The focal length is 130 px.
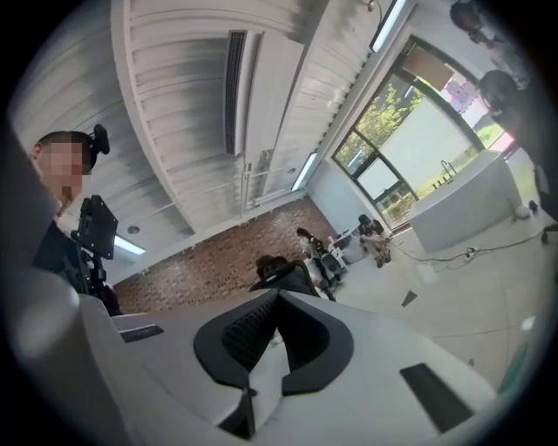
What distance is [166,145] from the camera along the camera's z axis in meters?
1.776

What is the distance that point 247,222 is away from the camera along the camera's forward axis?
5.133 metres

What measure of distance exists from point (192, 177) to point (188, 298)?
3.658m

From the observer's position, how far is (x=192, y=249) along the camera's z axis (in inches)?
162.35

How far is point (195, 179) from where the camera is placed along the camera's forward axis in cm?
288.7

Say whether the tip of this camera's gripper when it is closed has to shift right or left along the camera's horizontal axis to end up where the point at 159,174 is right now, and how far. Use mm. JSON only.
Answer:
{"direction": "left", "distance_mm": 2211}

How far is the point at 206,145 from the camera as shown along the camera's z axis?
2323mm

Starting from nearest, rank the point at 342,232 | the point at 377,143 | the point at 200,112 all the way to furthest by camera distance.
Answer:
the point at 200,112 → the point at 377,143 → the point at 342,232

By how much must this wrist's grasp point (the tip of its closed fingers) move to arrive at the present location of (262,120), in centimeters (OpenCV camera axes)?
(-25.3, -197.4, 200.8)

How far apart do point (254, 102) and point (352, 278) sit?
16.156 feet

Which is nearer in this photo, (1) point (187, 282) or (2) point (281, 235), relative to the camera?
(1) point (187, 282)

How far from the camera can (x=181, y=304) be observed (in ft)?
10.600

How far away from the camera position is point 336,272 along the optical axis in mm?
3924

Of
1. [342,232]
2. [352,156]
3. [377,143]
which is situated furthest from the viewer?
[342,232]

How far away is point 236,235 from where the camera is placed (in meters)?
4.779

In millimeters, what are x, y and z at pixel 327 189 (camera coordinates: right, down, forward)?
(2233, -1446, 5490)

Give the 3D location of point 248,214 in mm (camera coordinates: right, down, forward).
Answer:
(-1119, -302, 5221)

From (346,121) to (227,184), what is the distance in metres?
4.459

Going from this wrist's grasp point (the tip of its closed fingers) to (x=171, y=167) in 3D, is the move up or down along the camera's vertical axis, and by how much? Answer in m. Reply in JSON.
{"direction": "up", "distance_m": 1.200}

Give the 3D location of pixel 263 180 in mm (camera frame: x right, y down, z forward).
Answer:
(-450, -1445, 4442)

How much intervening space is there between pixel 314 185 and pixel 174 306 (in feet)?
23.902

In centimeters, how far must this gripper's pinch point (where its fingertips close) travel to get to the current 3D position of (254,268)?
461.5

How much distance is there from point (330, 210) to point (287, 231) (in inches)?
89.15

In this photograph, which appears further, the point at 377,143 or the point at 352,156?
the point at 352,156

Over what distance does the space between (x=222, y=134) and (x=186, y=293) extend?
463.8 centimetres

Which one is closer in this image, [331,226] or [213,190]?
[213,190]

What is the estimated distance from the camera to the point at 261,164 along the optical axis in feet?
12.762
